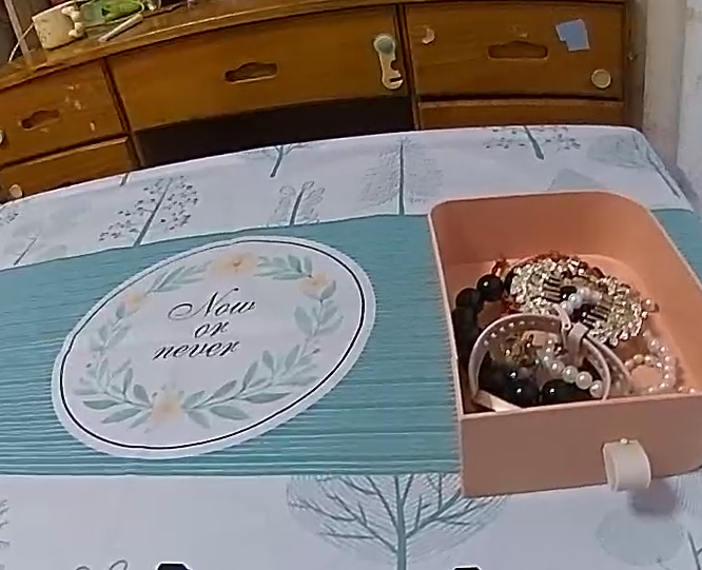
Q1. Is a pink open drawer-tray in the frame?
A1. Yes.

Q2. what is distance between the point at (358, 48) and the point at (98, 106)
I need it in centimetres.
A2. 47.1

